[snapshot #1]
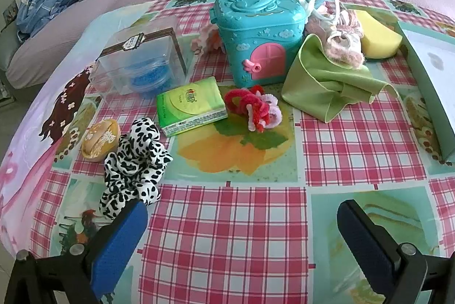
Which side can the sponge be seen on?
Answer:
right
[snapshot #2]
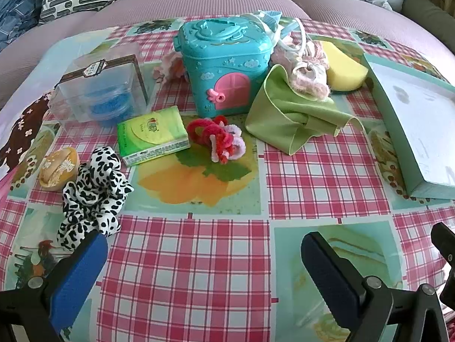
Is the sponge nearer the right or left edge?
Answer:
right
